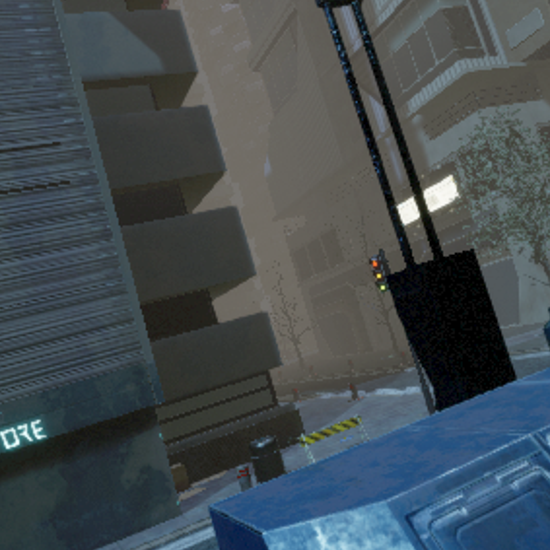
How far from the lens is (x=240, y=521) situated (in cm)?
306

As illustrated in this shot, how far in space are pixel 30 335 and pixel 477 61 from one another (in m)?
25.1

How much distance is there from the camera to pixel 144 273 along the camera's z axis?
15.7 metres

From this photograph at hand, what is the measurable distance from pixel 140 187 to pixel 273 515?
1427cm

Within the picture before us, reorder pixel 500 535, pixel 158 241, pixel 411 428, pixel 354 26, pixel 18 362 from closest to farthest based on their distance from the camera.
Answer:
pixel 500 535 → pixel 411 428 → pixel 18 362 → pixel 158 241 → pixel 354 26

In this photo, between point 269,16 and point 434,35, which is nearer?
point 434,35

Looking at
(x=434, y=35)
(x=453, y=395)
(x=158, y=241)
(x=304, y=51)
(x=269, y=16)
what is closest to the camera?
(x=453, y=395)

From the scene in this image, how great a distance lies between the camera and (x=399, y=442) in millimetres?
3721

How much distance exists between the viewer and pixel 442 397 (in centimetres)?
519

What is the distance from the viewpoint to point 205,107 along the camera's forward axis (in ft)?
56.7

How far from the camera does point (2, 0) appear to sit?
12722 mm

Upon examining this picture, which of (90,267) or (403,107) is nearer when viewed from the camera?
(90,267)

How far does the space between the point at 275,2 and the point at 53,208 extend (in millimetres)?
35732

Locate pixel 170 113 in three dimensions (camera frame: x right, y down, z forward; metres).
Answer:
(-2.86, -4.44, 16.85)

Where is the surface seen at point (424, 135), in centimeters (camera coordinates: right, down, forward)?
(792, -745, 3234)

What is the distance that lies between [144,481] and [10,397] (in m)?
2.96

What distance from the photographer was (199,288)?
1618cm

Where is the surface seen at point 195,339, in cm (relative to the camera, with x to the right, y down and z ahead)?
(-200, 158, 1589)

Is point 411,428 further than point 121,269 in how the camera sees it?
No

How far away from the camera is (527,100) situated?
1220 inches

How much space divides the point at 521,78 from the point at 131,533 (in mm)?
28606

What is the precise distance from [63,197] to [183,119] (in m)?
5.57

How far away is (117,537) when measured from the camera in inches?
466
